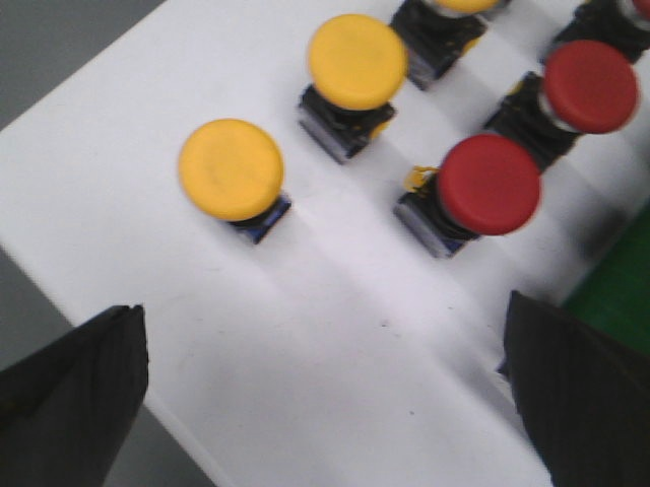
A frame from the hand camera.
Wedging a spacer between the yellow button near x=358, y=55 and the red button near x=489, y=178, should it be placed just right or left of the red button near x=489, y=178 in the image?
Left.
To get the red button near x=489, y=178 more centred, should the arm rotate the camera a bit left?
No.
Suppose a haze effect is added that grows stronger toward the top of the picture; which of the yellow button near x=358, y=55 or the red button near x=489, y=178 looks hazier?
The yellow button.
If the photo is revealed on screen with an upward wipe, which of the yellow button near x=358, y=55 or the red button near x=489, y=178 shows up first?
The red button.
